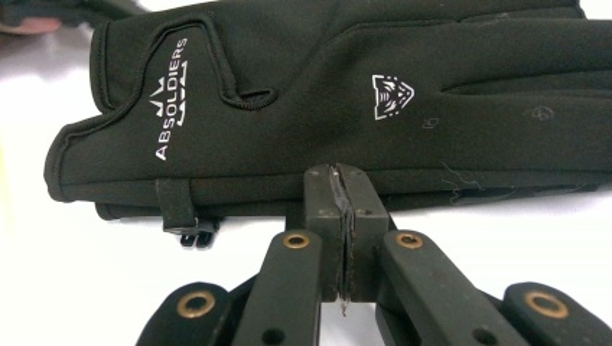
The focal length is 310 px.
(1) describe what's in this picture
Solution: Dark gripper jaws are closed in front of a black ABSOLDIERS glove with a small buckle at its cuff, lying on a white surface, with a blurry dark object at the top left.
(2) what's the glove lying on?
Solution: The glove is lying on a white surface.
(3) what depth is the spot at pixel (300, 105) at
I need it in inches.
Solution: 4.4
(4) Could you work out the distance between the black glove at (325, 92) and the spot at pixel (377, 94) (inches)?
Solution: 0.7
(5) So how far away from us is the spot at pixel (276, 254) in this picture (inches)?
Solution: 2.6
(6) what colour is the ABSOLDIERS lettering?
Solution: white
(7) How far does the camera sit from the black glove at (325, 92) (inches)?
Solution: 4.5
